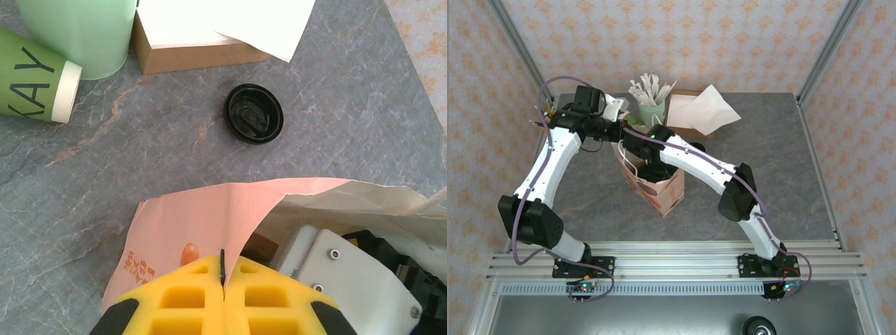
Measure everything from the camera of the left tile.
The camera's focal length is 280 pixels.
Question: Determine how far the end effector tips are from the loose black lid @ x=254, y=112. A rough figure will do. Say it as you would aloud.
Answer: Three hundred thirty-nine millimetres.

